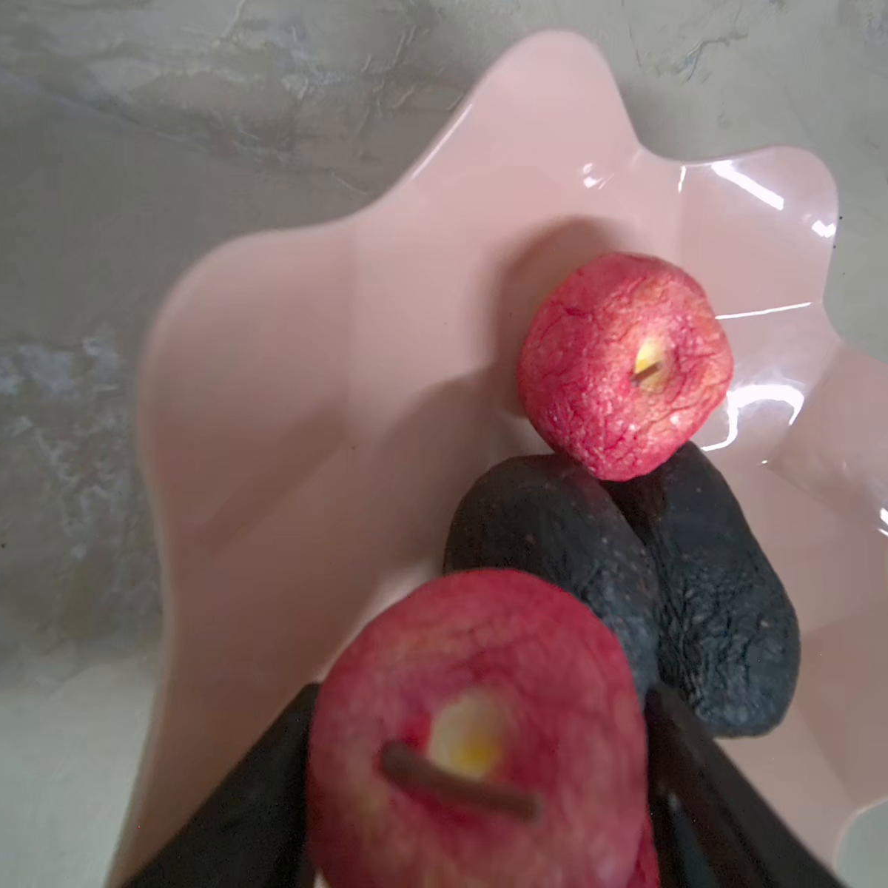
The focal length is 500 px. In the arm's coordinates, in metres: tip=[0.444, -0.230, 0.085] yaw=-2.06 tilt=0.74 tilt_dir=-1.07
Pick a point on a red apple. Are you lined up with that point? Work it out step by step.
Red apple: at (476, 763)
Going straight down, the gripper lands at: (483, 716)
Offset right in the image ≈ -0.014 m
Offset up in the image ≈ 0.005 m, after correcting for the viewing angle (in raw pixels, the point is below the landing spot)
Image right, in the arm's axes = (cos(yaw), sin(yaw)) = (cos(-2.06), sin(-2.06)) = (-0.470, -0.883)
Image up, in the arm's axes = (-sin(yaw), cos(yaw)) = (0.883, -0.470)
Move = offset right * image right + offset up * image up = -0.014 * (-0.470, -0.883) + 0.005 * (0.883, -0.470) = (0.011, 0.010) m
Goal = tip + move = (0.444, -0.230) + (0.011, 0.010) = (0.455, -0.220) m
Distance to move = sqrt(0.011^2 + 0.010^2) = 0.015 m
Lined up (within 0.02 m)? 0.015 < 0.02, so yes
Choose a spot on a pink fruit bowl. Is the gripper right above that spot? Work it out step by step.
Pink fruit bowl: at (328, 405)
Going straight down, the gripper lands at: (483, 716)
Offset right in the image ≈ -0.026 m
Offset up in the image ≈ 0.057 m
Image right, in the arm's axes = (cos(yaw), sin(yaw)) = (cos(-2.06), sin(-2.06)) = (-0.470, -0.883)
Image up, in the arm's axes = (-sin(yaw), cos(yaw)) = (0.883, -0.470)
Move = offset right * image right + offset up * image up = -0.026 * (-0.470, -0.883) + 0.057 * (0.883, -0.470) = (0.063, -0.004) m
Goal = tip + move = (0.444, -0.230) + (0.063, -0.004) = (0.507, -0.234) m
Distance to move = sqrt(0.063^2 + (-0.004)^2) = 0.063 m
Lined up (within 0.02 m)? 0.063 >= 0.02, so no
